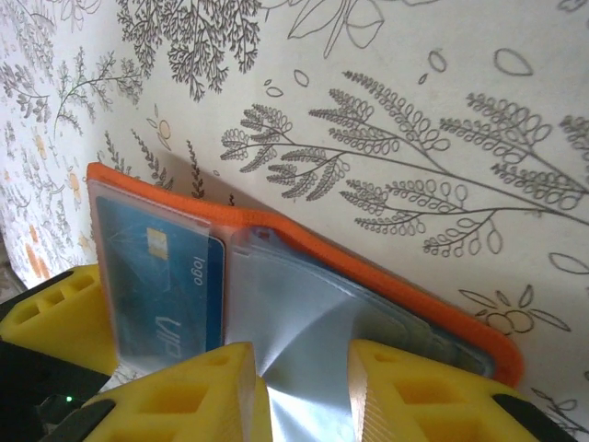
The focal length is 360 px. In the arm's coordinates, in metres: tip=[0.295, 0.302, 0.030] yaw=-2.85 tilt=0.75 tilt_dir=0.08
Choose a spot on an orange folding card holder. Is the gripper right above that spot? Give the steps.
Orange folding card holder: at (399, 292)
Going straight down, the gripper lands at: (327, 338)
Error right in the image: about 0.018 m
Error up in the image: about 0.020 m
Image right, in the arm's axes = (cos(yaw), sin(yaw)) = (cos(-2.85), sin(-2.85)) = (-0.958, -0.287)
Image up, in the arm's axes = (-sin(yaw), cos(yaw)) = (0.287, -0.958)
Move = error right * image right + error up * image up = 0.018 * (-0.958, -0.287) + 0.020 * (0.287, -0.958) = (-0.012, -0.024) m
Goal = tip + move = (0.295, 0.302) + (-0.012, -0.024) = (0.283, 0.278) m
Length of the move = sqrt((-0.012)^2 + (-0.024)^2) = 0.027 m
Lined up (within 0.02 m)? 0.027 >= 0.02, so no
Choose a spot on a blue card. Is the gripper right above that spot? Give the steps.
Blue card: at (164, 266)
Going straight down, the gripper lands at: (327, 338)
Error right in the image: about -0.059 m
Error up in the image: about 0.011 m
Image right, in the arm's axes = (cos(yaw), sin(yaw)) = (cos(-2.85), sin(-2.85)) = (-0.958, -0.287)
Image up, in the arm's axes = (-sin(yaw), cos(yaw)) = (0.287, -0.958)
Move = error right * image right + error up * image up = -0.059 * (-0.958, -0.287) + 0.011 * (0.287, -0.958) = (0.060, 0.006) m
Goal = tip + move = (0.295, 0.302) + (0.060, 0.006) = (0.355, 0.308) m
Length of the move = sqrt(0.060^2 + 0.006^2) = 0.060 m
Lined up (within 0.02 m)? 0.060 >= 0.02, so no
